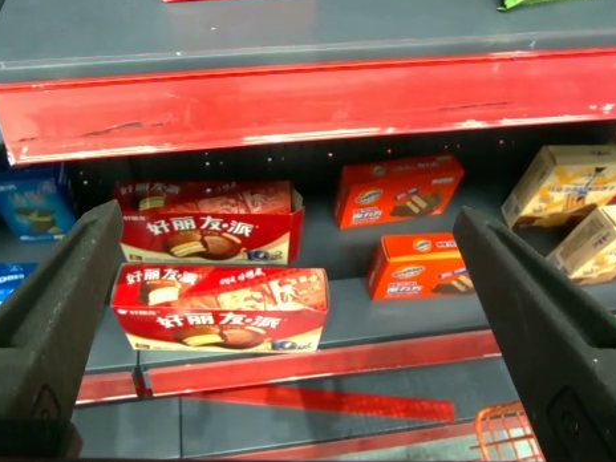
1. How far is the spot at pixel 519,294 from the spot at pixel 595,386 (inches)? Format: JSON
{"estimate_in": 1.0}
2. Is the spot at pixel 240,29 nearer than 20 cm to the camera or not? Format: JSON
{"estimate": false}
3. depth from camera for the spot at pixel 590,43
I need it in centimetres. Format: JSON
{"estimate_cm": 26.5}
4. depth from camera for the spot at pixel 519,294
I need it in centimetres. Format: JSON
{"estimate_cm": 10.1}
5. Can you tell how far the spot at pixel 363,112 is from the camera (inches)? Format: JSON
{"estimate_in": 10.4}
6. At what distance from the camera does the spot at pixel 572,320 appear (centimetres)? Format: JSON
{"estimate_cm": 9.2}
